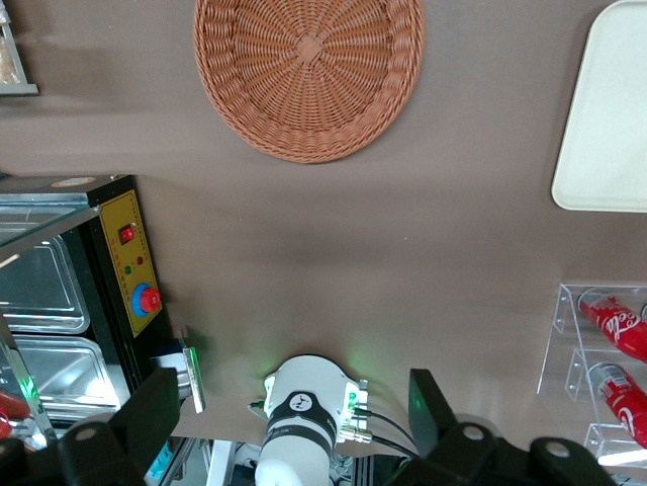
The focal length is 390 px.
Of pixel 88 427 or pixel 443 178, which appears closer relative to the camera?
pixel 88 427

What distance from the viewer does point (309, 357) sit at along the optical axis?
2.392 feet

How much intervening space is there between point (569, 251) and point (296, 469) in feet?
1.725

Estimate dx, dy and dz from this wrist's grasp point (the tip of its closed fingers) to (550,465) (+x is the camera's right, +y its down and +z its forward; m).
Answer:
(0.064, -0.002, -0.073)

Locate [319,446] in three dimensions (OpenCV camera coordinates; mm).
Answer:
(-10, 299, 592)

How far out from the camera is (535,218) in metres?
0.601

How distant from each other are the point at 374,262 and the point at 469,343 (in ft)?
0.767

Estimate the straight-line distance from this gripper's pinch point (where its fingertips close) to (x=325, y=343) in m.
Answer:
0.595

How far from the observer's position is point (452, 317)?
68.8 cm

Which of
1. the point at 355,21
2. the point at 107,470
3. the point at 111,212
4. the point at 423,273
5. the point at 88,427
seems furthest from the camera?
the point at 423,273

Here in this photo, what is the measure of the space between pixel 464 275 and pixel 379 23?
1.320ft

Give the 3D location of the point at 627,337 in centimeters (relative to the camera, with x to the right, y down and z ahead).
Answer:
(40.7, 12.1, 52.7)

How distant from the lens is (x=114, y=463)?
8.9cm

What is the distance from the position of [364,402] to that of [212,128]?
22.89 inches

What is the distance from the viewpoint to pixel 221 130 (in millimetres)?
606

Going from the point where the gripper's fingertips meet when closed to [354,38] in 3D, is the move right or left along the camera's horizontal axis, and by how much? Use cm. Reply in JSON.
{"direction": "right", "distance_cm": 5.0}

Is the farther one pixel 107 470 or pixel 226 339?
pixel 226 339

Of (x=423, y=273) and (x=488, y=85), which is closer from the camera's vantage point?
(x=488, y=85)

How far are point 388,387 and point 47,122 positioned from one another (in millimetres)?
762

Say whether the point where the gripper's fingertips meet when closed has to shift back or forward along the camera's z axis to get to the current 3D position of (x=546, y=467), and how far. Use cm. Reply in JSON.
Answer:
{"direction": "back", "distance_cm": 7.3}

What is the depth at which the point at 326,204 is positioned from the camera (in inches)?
24.95

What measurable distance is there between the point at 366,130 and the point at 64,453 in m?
0.504

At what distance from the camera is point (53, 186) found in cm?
58.5

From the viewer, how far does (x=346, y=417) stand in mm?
763

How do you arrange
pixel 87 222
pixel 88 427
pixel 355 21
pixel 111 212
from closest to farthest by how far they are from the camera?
1. pixel 88 427
2. pixel 355 21
3. pixel 87 222
4. pixel 111 212

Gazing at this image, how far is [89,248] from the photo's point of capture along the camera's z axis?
0.568 m

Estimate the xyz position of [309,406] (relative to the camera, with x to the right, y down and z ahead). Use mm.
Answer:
(-27, 257, 637)
